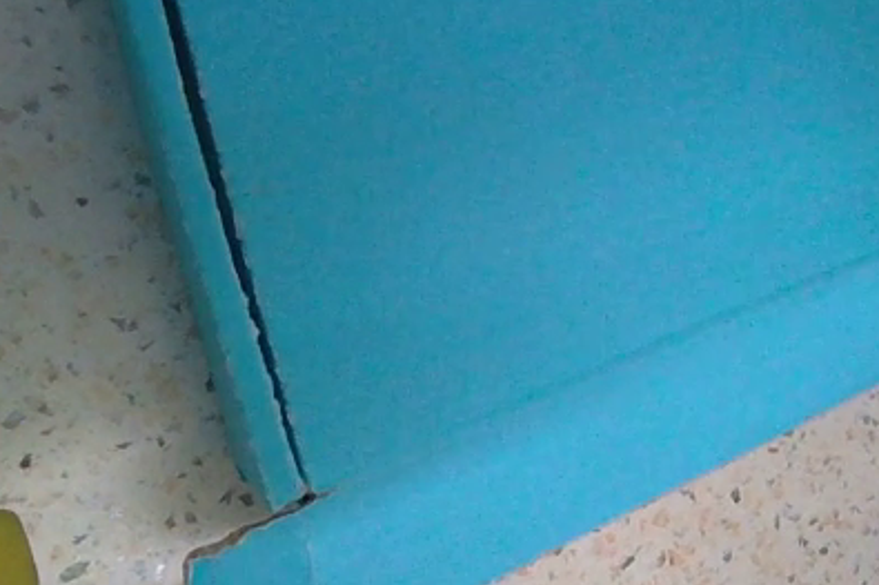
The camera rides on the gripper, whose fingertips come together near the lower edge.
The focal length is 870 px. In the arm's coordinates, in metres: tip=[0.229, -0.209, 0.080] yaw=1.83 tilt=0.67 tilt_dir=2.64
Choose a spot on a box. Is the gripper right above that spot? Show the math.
Box: pixel (581, 92)
Going straight down, the gripper lands at: (323, 471)
Error right in the picture: about 0.047 m
Error up in the picture: about 0.061 m
Picture right, in the arm's axes = (cos(yaw), sin(yaw)) = (cos(1.83), sin(1.83)) = (-0.256, 0.967)
Picture up, in the arm's axes = (-sin(yaw), cos(yaw)) = (-0.967, -0.256)
Move = error right * picture right + error up * picture up = 0.047 * (-0.256, 0.967) + 0.061 * (-0.967, -0.256) = (-0.071, 0.030) m
Goal = tip + move = (0.229, -0.209) + (-0.071, 0.030) = (0.158, -0.179) m
Length of the move = sqrt((-0.071)^2 + 0.030^2) = 0.077 m
Lined up (within 0.02 m)? 0.077 >= 0.02, so no
